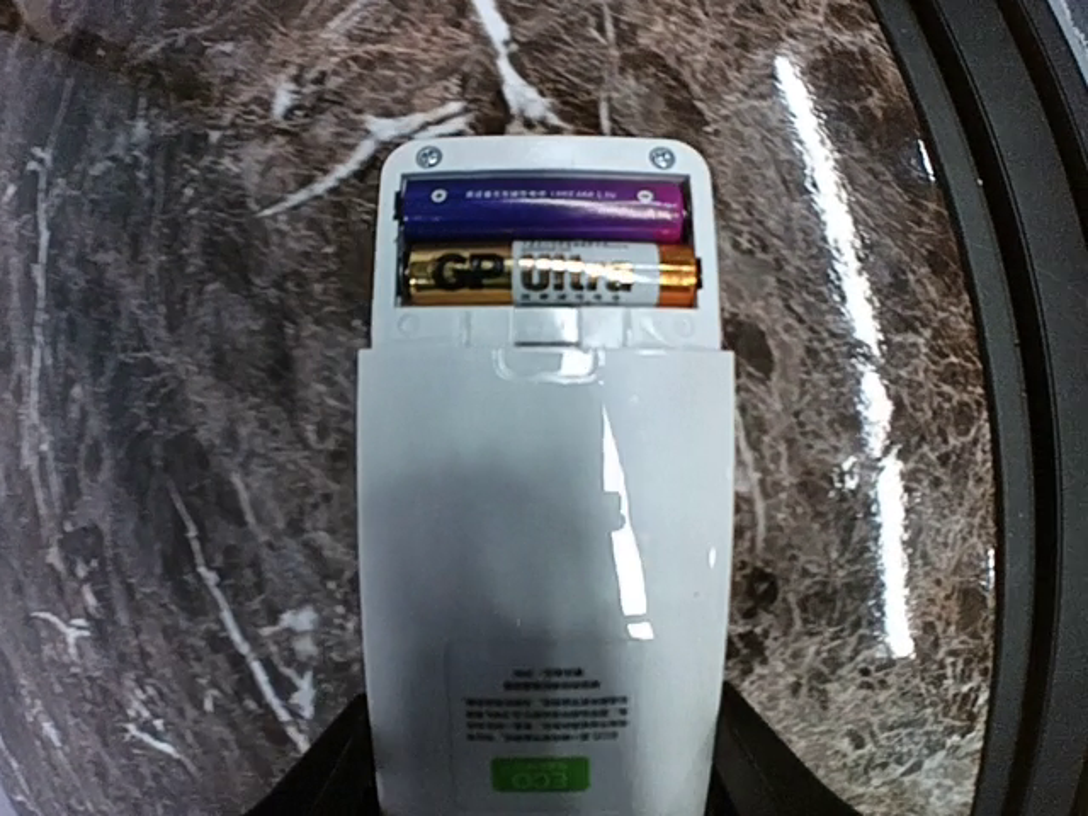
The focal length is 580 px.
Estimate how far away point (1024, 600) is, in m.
0.10
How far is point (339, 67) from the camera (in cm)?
14.8
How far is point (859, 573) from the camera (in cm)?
11.7
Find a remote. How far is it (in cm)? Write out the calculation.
Location: (544, 510)
Edges: (357, 476), (733, 476)
Span in pixels = 733 - 357 = 376 px
Actual span ~ 5.3 cm
Distance = focal length * actual span / span in pixels = 580 * 5.3 / 376 = 8.2 cm
